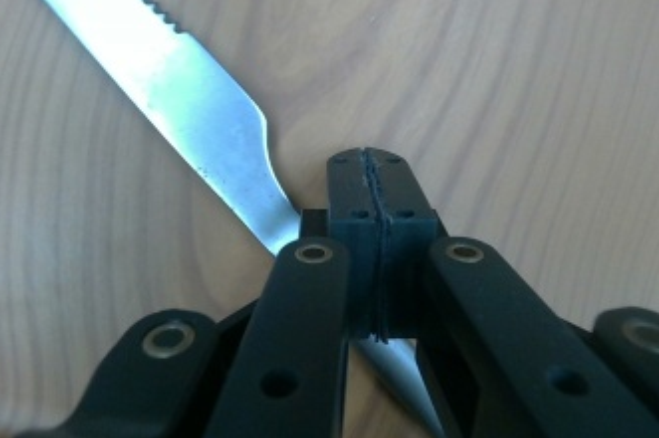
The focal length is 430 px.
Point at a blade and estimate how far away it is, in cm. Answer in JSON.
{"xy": [166, 72], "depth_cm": 10.4}
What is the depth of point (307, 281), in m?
0.069
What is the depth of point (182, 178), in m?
0.107
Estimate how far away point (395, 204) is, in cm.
8.3
